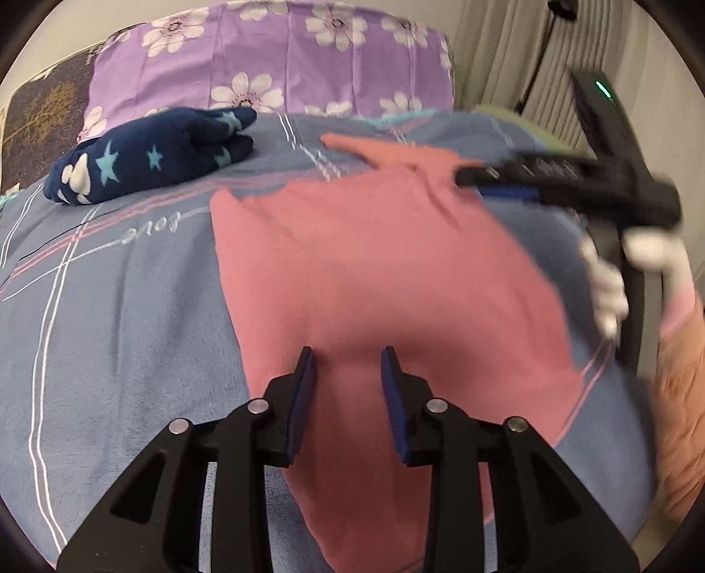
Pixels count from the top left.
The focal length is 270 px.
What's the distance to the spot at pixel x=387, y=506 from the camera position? The camera is 87 mm from the spot at pixel x=387, y=506.
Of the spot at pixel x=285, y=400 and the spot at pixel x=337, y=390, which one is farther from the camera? The spot at pixel x=337, y=390 is further.
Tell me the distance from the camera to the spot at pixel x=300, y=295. The depth is 141 mm.
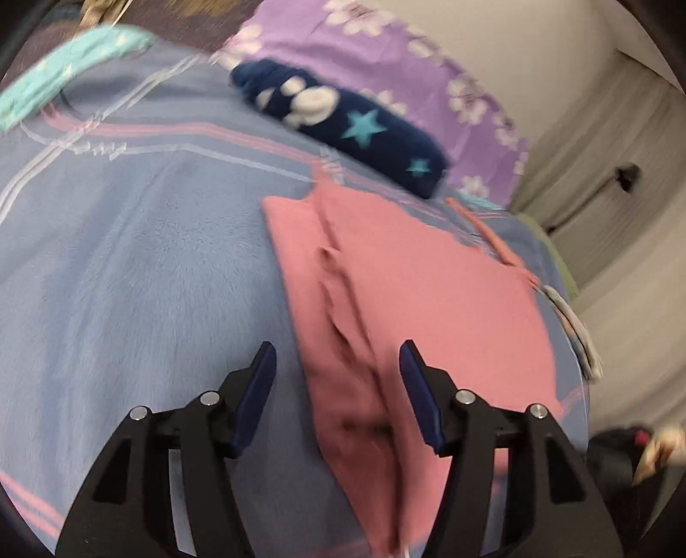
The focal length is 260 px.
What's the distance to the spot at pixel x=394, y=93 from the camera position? The camera is 758 mm from the spot at pixel x=394, y=93.
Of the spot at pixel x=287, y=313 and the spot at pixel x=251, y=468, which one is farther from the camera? The spot at pixel x=287, y=313 is further.
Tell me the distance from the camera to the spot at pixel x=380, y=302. The depth is 159 mm.
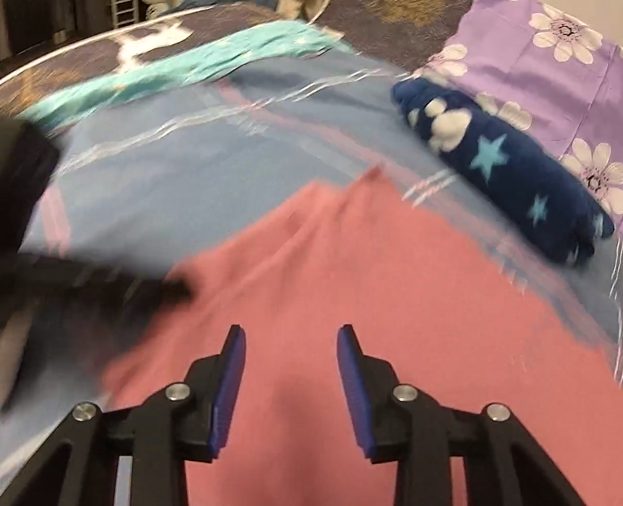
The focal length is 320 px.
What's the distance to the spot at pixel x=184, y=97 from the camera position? The camera is 430 mm from the spot at pixel x=184, y=97.
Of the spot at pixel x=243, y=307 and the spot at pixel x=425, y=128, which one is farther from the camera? The spot at pixel x=425, y=128 is further.
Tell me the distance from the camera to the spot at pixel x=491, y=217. The depth is 313 mm.
